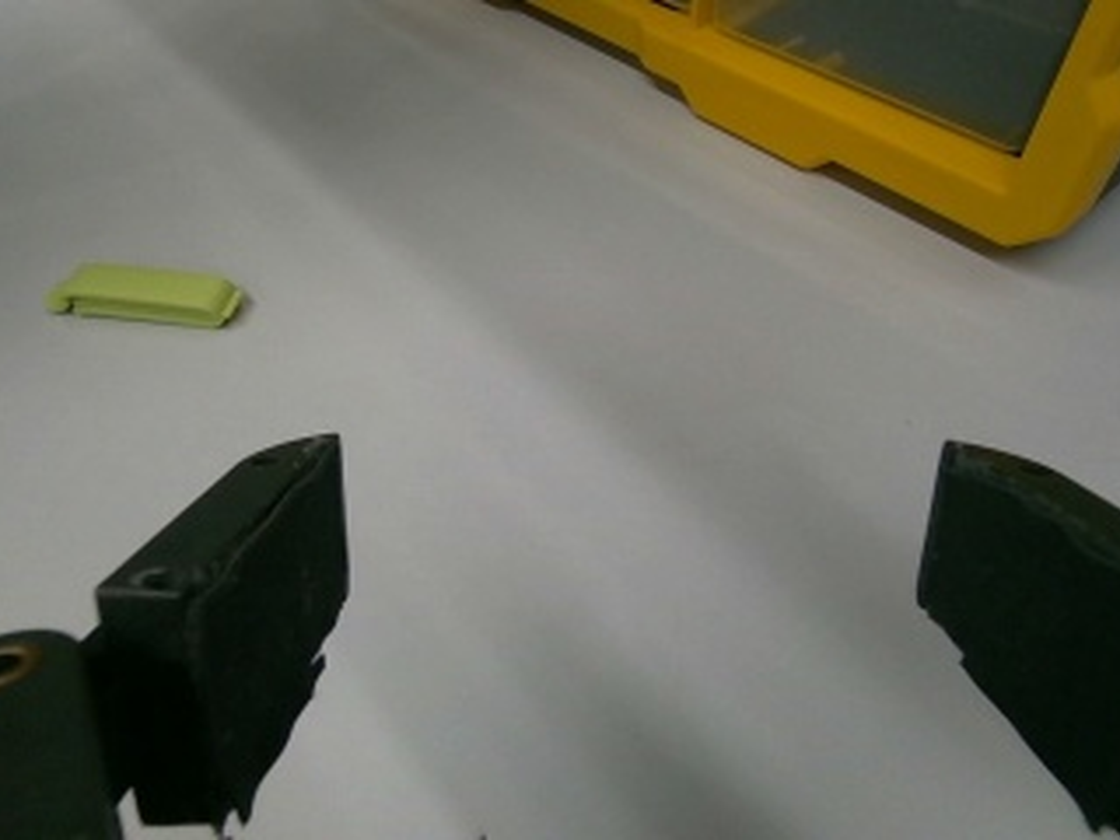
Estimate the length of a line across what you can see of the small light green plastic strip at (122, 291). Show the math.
True size ≈ 5.9 cm
Edge pixels: (58, 286), (240, 303)
Size in pixels = √((240 − 58)² + (303 − 286)²) = 183 px
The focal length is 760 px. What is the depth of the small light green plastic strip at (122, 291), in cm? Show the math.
Distance from the camera = focal length × true size / size in pixels = 760 × 5.9 / 183 = 24.5 cm
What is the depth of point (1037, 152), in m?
0.192
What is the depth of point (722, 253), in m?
0.228
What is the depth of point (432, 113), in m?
0.292
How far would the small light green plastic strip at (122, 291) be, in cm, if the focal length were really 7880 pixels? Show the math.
Distance from the camera = focal length × true size / size in pixels = 7880 × 5.9 / 183 = 254.1 cm
